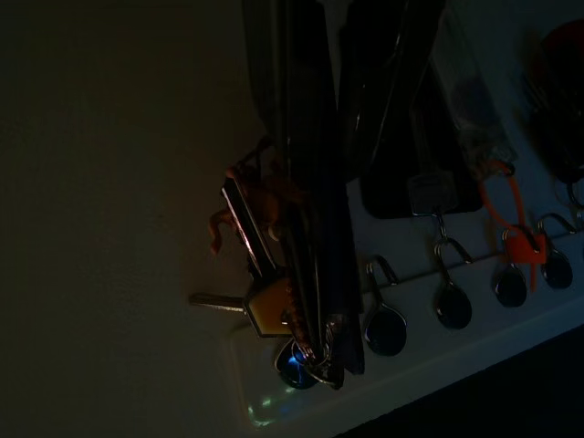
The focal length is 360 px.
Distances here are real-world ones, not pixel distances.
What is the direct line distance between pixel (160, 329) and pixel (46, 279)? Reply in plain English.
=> Straight line: 4.4cm.
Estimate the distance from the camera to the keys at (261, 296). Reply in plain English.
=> Depth: 11.0cm.
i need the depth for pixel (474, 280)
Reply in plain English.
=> 19.4cm from the camera.
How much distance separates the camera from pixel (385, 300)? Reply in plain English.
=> I'd say 17.4cm.
